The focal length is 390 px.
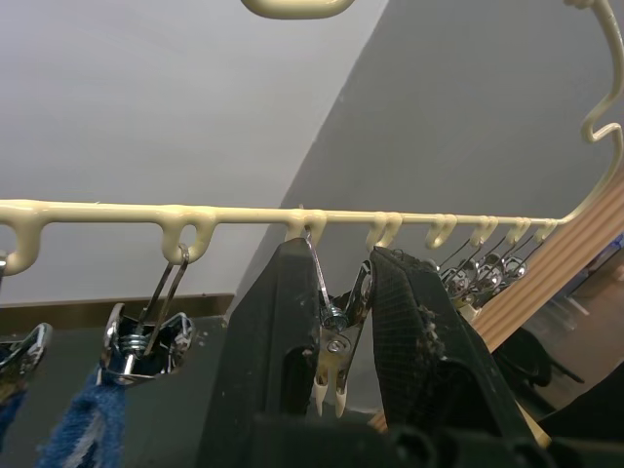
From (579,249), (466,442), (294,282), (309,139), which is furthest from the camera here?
(309,139)

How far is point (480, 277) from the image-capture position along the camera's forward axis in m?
0.191

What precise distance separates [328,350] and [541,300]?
1.348 ft

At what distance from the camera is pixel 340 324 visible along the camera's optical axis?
4.19 inches

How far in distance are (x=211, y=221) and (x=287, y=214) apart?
0.023 metres

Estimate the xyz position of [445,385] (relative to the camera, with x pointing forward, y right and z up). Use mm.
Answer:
(63, 22, -25)

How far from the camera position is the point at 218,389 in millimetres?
60

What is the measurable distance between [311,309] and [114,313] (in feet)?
0.350

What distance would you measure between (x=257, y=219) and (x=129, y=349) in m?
0.072

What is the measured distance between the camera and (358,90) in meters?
0.906

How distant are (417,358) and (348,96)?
0.935 m

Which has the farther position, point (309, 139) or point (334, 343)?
point (309, 139)

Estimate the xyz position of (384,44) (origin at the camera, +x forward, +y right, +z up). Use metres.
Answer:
(0.851, 0.160, 0.422)

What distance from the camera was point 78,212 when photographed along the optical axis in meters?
0.095

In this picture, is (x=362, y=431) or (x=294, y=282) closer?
(x=362, y=431)

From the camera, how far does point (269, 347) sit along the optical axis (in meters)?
0.063

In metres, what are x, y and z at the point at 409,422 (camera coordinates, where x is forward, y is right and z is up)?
(0.067, 0.017, -0.033)

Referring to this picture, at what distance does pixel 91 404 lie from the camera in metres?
0.134

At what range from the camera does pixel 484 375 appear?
0.202 ft

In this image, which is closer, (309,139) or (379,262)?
(379,262)

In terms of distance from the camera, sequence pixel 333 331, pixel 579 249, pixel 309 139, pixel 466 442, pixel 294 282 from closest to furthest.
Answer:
pixel 466 442 → pixel 294 282 → pixel 333 331 → pixel 579 249 → pixel 309 139

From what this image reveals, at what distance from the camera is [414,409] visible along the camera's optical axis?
66mm

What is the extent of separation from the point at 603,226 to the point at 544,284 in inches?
3.37
